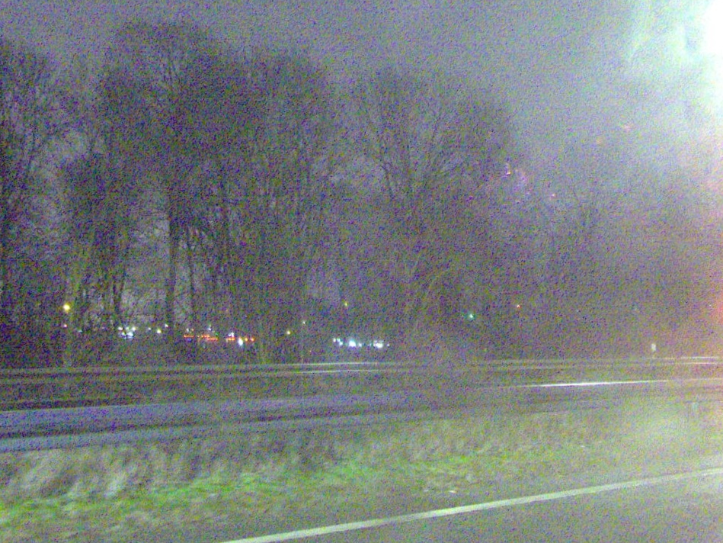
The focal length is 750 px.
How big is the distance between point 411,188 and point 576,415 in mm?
15358

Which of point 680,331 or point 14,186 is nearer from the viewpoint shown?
point 680,331

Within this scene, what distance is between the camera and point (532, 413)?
9.04 m

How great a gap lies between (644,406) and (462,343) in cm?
1527

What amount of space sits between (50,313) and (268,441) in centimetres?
1775

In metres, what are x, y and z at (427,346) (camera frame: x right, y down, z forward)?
(2.23, 2.50, 26.20)

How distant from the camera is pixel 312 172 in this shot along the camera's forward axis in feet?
82.3

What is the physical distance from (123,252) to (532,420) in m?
16.7

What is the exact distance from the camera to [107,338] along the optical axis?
63.7ft

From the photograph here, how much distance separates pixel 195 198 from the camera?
25.3 metres

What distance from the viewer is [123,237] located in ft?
77.1

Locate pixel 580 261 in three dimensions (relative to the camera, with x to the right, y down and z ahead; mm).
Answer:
(16782, -709, 60449)

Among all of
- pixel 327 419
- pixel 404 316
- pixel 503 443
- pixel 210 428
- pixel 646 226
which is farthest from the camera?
pixel 646 226

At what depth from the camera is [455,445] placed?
7878 millimetres

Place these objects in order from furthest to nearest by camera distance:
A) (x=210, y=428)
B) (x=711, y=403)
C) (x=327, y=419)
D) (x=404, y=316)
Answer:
(x=404, y=316), (x=711, y=403), (x=327, y=419), (x=210, y=428)

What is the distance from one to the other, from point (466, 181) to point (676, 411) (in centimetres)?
1491

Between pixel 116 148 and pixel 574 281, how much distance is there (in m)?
46.3

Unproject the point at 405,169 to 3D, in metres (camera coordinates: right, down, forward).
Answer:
(1.41, -3.25, 25.70)

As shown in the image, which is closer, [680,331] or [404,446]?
[404,446]

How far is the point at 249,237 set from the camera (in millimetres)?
27142

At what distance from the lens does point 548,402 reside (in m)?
8.92

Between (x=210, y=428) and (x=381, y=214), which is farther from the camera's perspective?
(x=381, y=214)

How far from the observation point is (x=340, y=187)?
24934 mm
